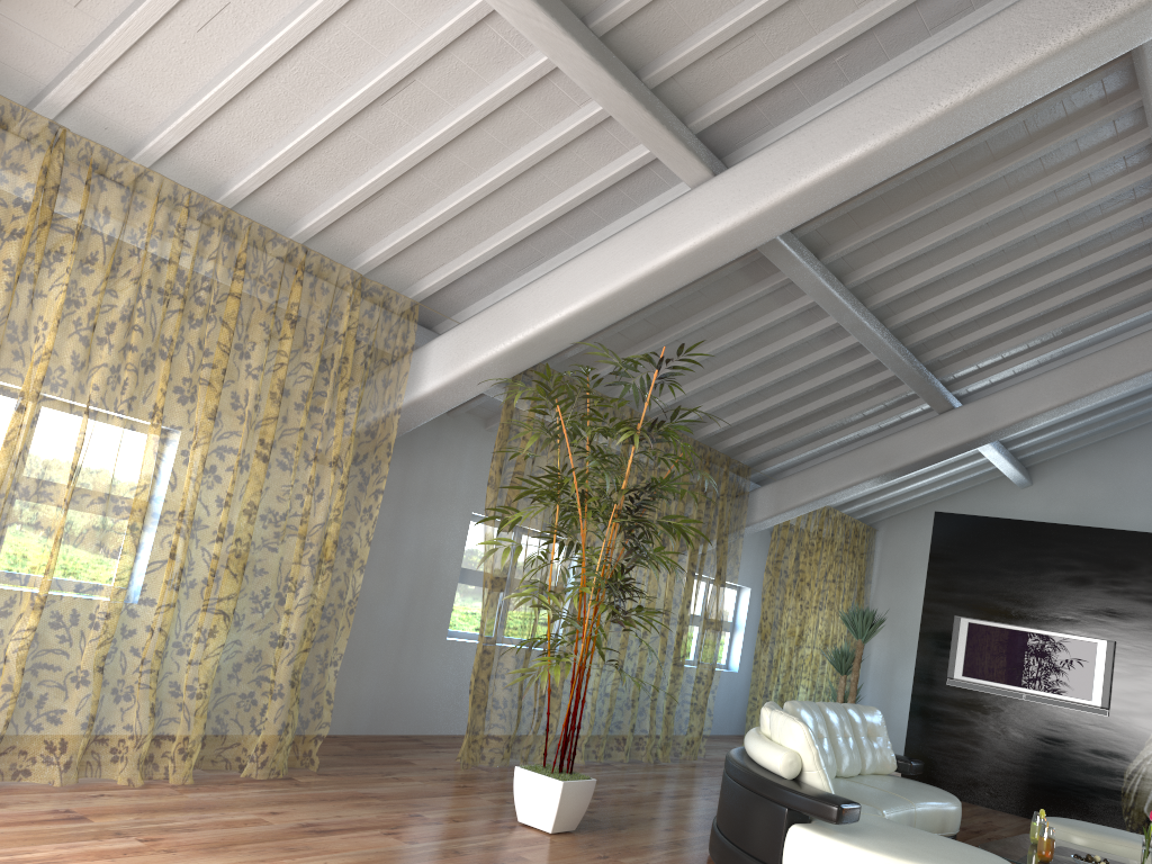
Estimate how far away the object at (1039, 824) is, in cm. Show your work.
Opposite edges: (1041, 809), (1036, 843)
Actual span ≈ 18.4 cm
Span in pixels = √((1041 − 1036)² + (843 − 809)²) = 34 px
Focal length ≈ 1000 px
Distance = focal length × actual span / span in pixels = 1000 × 18.4 / 34 = 541.2 cm
